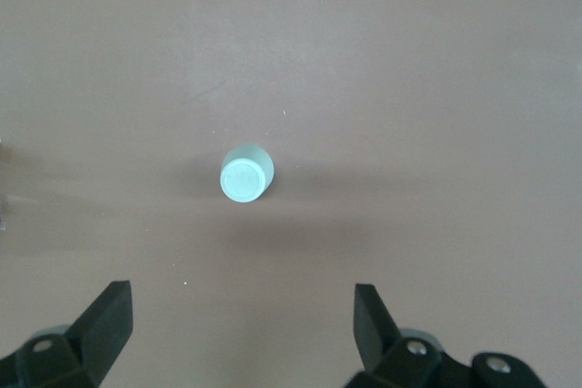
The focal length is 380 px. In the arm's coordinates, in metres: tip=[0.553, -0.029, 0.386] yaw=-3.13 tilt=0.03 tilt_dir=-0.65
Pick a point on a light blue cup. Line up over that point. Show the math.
Light blue cup: at (246, 177)
Spot straight below the gripper: (266, 176)
Error right in the image ≈ -0.025 m
Error up in the image ≈ 0.001 m
Image right, in the arm's axes = (cos(yaw), sin(yaw)) = (cos(-3.13), sin(-3.13)) = (-1.000, -0.012)
Image up, in the arm's axes = (-sin(yaw), cos(yaw)) = (0.012, -1.000)
Move = error right × image right + error up × image up = -0.025 × (-1.000, -0.012) + 0.001 × (0.012, -1.000) = (0.025, -0.001) m
Goal = tip + move = (0.553, -0.029) + (0.025, -0.001) = (0.578, -0.030) m
Distance to move = √(0.025² + (-0.001)²) = 0.025 m
Lined up before moving (within 0.02 m)? 0.025 ≥ 0.02, so no
